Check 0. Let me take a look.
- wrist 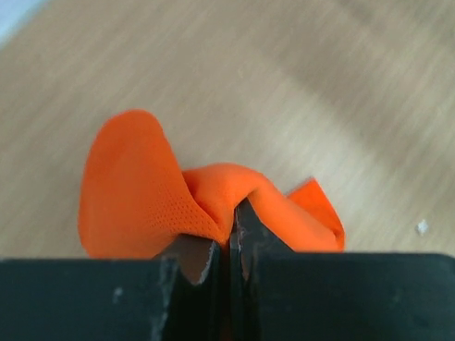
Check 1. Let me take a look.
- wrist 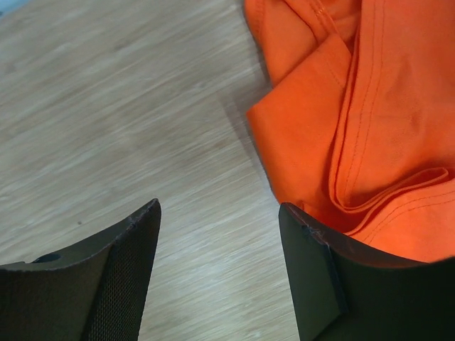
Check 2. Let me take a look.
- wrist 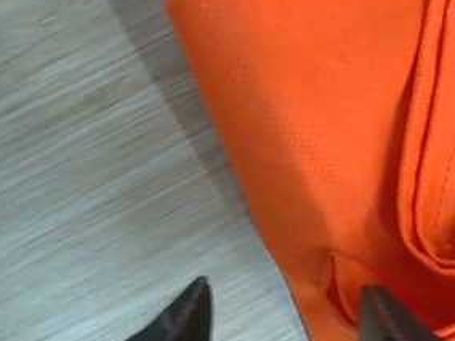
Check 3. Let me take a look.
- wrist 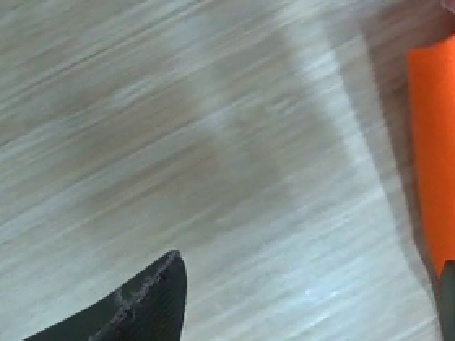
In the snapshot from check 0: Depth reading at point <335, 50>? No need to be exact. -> 52 cm
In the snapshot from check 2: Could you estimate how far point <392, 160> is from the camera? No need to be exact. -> 16 cm
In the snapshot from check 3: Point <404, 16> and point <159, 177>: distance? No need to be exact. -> 8 cm
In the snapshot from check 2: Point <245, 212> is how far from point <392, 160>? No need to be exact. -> 5 cm
